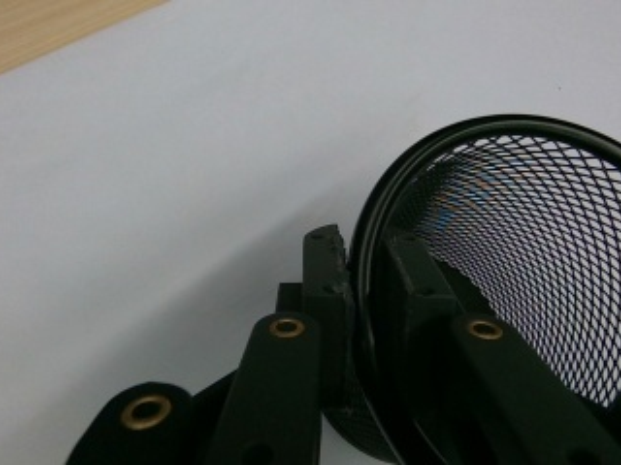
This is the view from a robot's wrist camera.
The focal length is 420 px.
camera to the surface at <239, 293> longer than camera to the surface at <587, 121>?
a. No b. Yes
a
Can you tell if the surface at <550, 101> is more than 52 centimetres away from the camera?
a. No b. Yes
a
Depth of the surface at <365, 295> from the viewer?
a. 14 centimetres b. 9 centimetres
b
Is the surface at <264, 198> out past 15 centimetres from the camera?
a. No b. Yes
b
What is the true 3D distance from the surface at <264, 198> to the surface at <239, 293>?
a. 10 centimetres b. 20 centimetres c. 5 centimetres
c
Who's farther from the camera here, the surface at <162, 264> or the surface at <493, 93>?
a. the surface at <493, 93> b. the surface at <162, 264>
a
Distance between the surface at <365, 295> and the surface at <493, 93> please
a. 19 centimetres b. 6 centimetres c. 11 centimetres d. 34 centimetres
a
The surface at <162, 264> is how far from the surface at <550, 101>?
a. 23 centimetres b. 13 centimetres
a
